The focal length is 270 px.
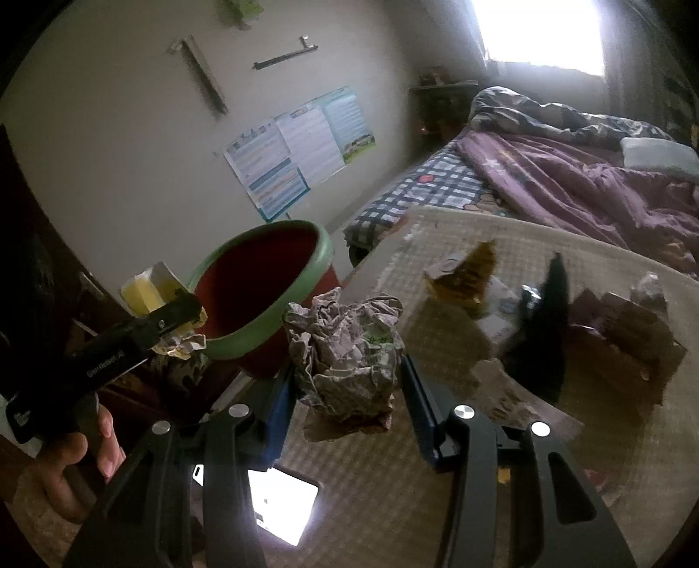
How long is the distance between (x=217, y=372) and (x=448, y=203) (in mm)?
1078

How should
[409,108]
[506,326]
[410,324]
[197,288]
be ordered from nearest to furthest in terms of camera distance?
[506,326] → [410,324] → [197,288] → [409,108]

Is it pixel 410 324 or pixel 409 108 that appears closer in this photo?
pixel 410 324

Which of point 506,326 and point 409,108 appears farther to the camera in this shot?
point 409,108

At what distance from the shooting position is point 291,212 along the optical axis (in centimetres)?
169.3

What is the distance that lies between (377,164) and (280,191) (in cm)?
95.5

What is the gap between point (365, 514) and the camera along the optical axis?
163 mm

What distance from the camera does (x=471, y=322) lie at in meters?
0.213

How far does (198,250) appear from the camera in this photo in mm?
1332

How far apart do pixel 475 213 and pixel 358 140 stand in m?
1.869

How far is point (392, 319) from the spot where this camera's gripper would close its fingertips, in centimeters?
3.1

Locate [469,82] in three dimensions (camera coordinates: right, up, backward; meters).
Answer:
(1.128, 2.000, -1.753)

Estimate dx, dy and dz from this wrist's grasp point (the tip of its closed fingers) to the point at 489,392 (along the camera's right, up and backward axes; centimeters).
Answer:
(9.9, -3.4, -3.7)

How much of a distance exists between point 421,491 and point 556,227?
85.2 centimetres

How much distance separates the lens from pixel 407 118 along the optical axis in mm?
2158

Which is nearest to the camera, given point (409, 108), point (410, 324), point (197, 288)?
point (410, 324)

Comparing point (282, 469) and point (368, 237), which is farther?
point (368, 237)

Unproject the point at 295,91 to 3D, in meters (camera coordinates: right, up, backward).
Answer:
(-0.356, 1.320, -1.358)

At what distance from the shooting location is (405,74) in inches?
75.91

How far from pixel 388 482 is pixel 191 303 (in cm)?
20.4

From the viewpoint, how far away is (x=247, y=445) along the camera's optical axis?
0.063m

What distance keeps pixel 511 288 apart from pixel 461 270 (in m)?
0.099

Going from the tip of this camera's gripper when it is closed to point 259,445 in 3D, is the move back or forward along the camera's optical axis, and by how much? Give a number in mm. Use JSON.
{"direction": "back", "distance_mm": 64}

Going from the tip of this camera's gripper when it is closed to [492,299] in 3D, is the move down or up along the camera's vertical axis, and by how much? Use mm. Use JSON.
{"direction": "up", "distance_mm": 32}

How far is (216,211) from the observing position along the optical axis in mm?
1337

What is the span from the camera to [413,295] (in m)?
0.297

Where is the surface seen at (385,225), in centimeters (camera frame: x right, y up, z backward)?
(12.9, 25.2, -96.0)
